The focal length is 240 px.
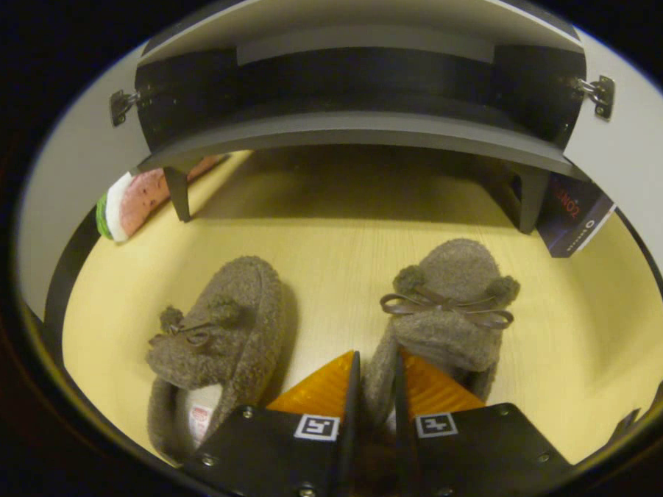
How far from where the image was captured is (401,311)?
0.403 ft

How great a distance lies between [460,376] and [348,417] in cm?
7.7

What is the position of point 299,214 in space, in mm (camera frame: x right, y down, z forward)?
(-39, -46, 277)

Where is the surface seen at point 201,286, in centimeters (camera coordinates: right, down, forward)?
(-14.0, 4.3, 22.4)

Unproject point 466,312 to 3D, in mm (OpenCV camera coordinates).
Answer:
(70, 39, 106)

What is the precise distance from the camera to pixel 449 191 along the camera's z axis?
28.2cm

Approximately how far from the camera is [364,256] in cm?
22.3

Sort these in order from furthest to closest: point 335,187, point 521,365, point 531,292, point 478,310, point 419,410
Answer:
point 335,187
point 531,292
point 521,365
point 478,310
point 419,410

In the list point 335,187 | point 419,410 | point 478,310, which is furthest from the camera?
point 335,187

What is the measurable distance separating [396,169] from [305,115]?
177 mm

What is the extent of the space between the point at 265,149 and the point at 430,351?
467mm

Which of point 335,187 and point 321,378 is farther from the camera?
point 335,187

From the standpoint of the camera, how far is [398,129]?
153mm

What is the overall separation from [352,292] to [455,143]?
16.4 centimetres

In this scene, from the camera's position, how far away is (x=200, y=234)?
0.913ft

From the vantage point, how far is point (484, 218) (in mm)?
243

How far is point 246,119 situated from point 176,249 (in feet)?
0.654

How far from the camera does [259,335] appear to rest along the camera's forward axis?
0.132m

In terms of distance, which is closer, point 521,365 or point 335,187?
point 521,365

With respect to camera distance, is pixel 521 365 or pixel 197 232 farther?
pixel 197 232

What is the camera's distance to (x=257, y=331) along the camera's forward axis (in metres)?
0.132

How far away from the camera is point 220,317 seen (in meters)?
0.112

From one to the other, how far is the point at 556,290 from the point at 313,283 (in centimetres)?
25.6
